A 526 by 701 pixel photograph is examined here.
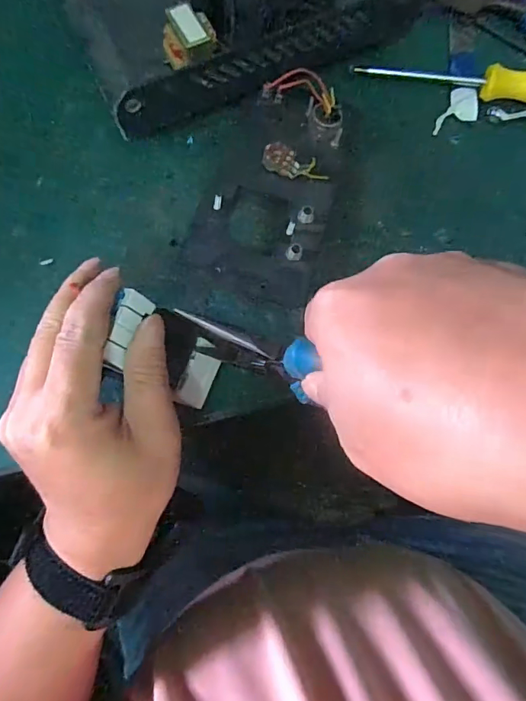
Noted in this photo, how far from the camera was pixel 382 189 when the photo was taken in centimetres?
32.4

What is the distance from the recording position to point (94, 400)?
0.194 m

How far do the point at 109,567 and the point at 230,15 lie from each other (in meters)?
0.337

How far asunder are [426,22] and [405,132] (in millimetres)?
98

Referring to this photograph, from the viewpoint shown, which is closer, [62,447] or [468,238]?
[62,447]

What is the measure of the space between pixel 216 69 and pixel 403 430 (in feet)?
0.949

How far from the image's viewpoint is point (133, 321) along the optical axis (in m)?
0.214

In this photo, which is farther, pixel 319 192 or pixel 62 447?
pixel 319 192

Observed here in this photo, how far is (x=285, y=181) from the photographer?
308 mm

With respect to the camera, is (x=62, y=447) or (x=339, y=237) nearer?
(x=62, y=447)

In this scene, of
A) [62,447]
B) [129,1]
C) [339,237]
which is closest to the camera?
[62,447]

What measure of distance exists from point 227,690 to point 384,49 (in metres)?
0.430

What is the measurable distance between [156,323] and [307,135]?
0.194 m

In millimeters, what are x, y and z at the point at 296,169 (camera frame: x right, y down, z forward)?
(22, -122, 308)

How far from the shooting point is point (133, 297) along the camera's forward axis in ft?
0.709

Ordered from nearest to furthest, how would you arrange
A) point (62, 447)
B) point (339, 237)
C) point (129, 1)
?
point (62, 447) → point (339, 237) → point (129, 1)

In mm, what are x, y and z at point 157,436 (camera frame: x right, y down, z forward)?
(-48, 39, 207)

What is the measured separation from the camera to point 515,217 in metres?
0.324

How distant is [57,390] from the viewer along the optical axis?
0.619 ft

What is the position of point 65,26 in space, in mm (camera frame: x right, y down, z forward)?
(-151, -248, 343)

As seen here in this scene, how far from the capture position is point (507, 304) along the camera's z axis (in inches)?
4.69

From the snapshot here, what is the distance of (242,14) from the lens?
29.0 cm
